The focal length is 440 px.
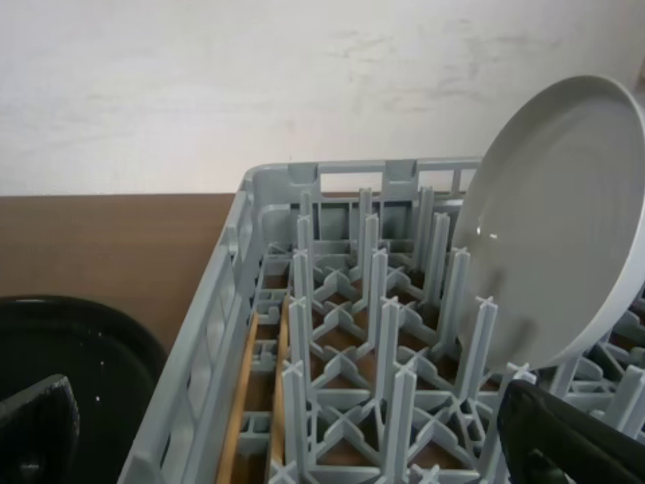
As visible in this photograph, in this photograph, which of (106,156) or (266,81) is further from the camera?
(106,156)

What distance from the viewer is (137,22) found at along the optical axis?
0.53 meters

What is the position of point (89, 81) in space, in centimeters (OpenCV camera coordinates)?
(-32.1, -22.1, 56.8)

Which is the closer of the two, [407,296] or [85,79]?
[407,296]

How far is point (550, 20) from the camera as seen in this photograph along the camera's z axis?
52.8 centimetres

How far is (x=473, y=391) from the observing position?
286 mm

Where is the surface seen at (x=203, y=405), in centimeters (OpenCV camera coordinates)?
(-6.3, 8.7, 22.6)

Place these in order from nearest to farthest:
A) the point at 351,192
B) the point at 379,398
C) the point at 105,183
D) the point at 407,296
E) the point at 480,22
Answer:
the point at 379,398
the point at 407,296
the point at 351,192
the point at 480,22
the point at 105,183

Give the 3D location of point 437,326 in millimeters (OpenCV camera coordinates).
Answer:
(92, 68, 364)

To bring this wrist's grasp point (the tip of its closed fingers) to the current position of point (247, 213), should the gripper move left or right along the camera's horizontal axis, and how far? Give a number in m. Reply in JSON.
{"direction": "left", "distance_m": 0.056}

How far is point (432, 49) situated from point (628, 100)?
352mm

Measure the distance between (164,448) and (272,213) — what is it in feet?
0.99

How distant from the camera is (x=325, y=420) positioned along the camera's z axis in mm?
276

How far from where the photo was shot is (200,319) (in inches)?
9.15

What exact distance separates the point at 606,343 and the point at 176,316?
34.7 cm

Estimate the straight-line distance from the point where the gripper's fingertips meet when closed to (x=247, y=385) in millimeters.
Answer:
221

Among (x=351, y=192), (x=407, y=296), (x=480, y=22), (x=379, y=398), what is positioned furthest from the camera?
(x=480, y=22)

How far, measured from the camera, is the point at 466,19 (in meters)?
0.53

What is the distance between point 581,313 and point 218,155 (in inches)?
19.60

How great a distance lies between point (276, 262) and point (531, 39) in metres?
0.41

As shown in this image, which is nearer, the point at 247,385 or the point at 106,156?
the point at 247,385

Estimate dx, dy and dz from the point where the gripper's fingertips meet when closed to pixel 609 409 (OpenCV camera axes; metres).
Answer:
(0.146, 0.046, 0.127)

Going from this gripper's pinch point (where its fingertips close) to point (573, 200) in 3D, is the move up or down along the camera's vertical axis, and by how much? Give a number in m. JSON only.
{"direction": "up", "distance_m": 0.060}

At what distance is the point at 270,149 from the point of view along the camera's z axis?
1.998 feet

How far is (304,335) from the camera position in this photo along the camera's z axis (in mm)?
270

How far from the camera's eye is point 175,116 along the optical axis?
0.59 metres

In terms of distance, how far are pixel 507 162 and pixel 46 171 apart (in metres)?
0.64
